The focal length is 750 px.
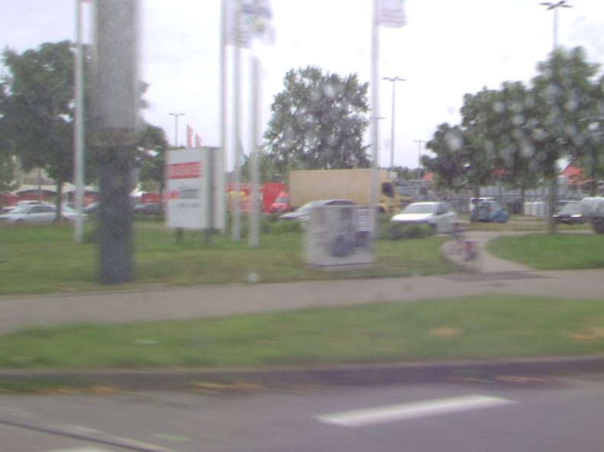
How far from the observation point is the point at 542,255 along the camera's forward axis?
18.0 meters

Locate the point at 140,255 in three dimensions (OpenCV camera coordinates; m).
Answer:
(-3.22, 0.58, 15.73)

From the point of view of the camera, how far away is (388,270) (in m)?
14.9

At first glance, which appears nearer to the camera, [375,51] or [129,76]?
[129,76]

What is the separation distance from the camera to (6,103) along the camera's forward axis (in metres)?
34.6

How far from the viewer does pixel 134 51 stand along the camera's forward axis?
1146cm

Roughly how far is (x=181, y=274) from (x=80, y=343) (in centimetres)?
674

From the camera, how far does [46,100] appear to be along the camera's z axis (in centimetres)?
3400

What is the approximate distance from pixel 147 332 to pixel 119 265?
606cm

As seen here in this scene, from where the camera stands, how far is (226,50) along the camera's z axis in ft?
90.3

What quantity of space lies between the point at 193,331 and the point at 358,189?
43106 millimetres

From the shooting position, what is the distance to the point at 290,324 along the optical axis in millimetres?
8316

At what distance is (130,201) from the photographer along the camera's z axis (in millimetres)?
13782

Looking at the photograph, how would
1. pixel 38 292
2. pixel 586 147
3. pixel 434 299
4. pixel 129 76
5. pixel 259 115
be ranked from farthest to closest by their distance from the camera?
pixel 586 147 → pixel 259 115 → pixel 38 292 → pixel 129 76 → pixel 434 299

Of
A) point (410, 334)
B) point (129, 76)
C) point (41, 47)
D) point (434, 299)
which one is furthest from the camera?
point (41, 47)

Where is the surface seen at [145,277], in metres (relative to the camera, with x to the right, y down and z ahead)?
(-2.80, 0.90, 14.09)

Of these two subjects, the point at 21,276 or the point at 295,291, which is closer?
the point at 295,291

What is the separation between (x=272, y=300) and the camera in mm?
11226

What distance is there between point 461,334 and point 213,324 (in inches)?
112

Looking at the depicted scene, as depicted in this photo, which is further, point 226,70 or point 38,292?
point 226,70

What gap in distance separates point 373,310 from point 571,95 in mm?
19621

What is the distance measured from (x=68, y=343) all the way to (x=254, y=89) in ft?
40.4

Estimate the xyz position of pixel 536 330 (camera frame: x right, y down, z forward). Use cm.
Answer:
(249, 107, 772)
